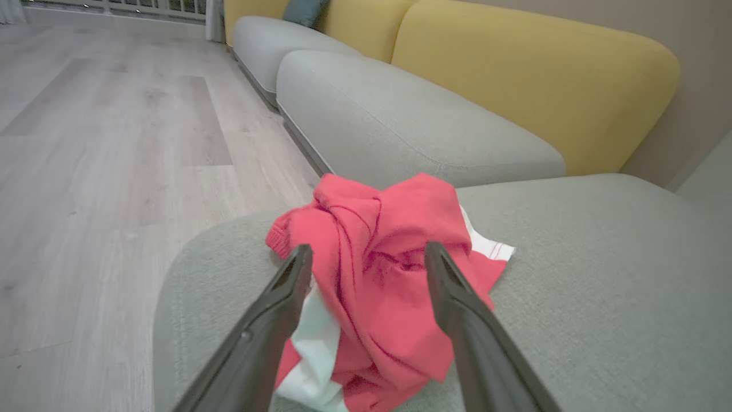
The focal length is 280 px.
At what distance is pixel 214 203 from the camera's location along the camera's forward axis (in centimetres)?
88.6

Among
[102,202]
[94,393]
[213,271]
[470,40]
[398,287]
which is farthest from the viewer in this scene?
[470,40]

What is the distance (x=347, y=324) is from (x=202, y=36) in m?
4.003

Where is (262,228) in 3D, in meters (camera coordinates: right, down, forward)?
(-0.108, 0.023, 0.301)

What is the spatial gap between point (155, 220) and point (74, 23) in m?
3.394

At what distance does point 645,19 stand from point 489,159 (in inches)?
26.00

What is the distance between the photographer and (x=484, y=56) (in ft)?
3.510

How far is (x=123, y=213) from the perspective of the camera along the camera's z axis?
0.777 metres

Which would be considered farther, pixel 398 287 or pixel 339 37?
pixel 339 37

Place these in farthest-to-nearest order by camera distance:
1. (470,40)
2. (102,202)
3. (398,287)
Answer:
(470,40) > (102,202) > (398,287)

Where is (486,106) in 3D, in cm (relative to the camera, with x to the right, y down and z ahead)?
(45.8, -37.5, 106.8)

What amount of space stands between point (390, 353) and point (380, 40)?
1854mm

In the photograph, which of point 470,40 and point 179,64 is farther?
point 179,64

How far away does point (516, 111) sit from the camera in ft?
3.155

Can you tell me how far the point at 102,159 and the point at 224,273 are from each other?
1.081 meters

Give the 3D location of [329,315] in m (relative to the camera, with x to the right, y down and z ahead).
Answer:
(-0.019, 0.059, 0.155)

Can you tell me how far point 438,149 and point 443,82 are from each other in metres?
0.789

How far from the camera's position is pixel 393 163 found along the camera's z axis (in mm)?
673

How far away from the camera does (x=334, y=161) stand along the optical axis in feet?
3.008

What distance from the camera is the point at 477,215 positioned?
385mm

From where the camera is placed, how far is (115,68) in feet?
5.915

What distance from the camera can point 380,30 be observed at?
65.42 inches

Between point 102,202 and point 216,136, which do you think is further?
point 216,136
